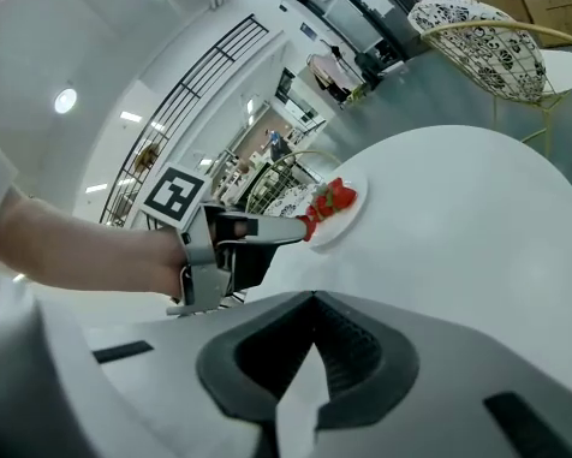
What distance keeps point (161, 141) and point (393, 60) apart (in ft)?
18.334

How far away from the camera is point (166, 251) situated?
17.4 centimetres

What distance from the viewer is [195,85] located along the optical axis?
3.458m

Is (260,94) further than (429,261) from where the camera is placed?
Yes

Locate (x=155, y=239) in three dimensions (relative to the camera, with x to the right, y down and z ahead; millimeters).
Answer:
(-134, 14, 173)

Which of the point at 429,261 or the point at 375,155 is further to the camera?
the point at 375,155

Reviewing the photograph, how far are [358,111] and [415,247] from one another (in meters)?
3.683

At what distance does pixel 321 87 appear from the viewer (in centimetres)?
354.8

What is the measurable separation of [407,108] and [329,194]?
235.2 centimetres

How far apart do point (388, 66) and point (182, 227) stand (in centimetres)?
458.7

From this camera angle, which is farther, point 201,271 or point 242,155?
point 242,155

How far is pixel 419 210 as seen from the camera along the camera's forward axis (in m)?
0.153

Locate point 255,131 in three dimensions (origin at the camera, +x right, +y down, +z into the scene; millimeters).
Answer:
(-893, -2586, 4497)

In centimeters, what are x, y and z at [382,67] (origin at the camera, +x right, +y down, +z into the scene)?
(191.8, -335.8, 256.1)

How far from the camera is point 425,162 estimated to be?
170 mm

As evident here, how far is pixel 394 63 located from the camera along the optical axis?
2.312 m

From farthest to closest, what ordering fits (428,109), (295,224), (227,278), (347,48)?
(347,48)
(428,109)
(295,224)
(227,278)

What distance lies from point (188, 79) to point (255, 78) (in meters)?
1.675

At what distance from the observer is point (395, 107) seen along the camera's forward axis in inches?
71.74

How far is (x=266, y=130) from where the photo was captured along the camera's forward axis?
4.525 metres

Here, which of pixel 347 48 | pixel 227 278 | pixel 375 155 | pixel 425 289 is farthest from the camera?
pixel 347 48

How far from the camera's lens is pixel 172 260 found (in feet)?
0.581

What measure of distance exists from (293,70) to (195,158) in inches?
141.08
